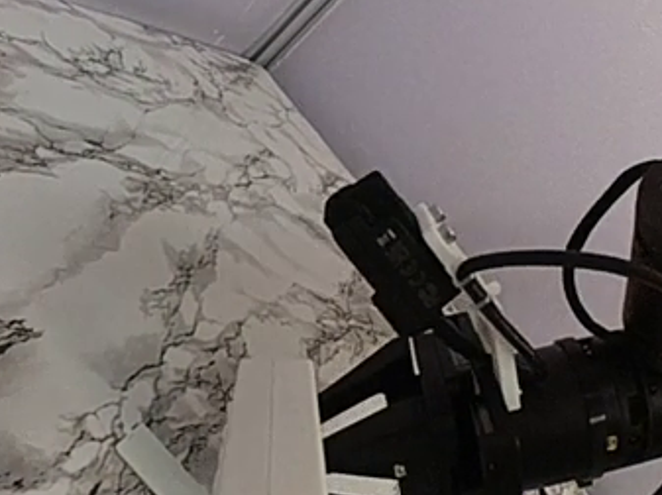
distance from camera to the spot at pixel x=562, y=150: 74.0 cm
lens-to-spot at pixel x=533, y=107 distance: 75.1 cm
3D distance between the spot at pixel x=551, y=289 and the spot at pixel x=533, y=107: 21.3 cm
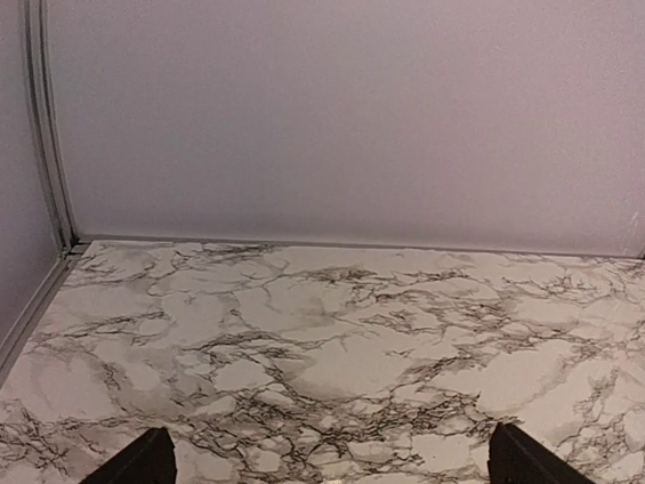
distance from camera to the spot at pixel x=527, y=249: 63.4 cm
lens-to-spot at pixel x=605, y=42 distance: 45.6 cm
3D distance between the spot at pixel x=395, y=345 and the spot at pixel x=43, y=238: 55.0 cm
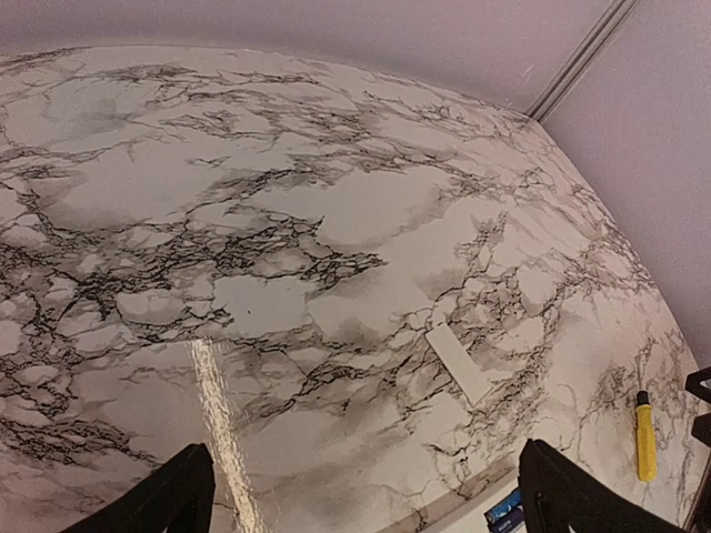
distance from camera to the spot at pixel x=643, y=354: 37.9 cm
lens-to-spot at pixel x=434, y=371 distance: 24.1 cm
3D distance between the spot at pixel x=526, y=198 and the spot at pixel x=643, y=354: 25.8 cm
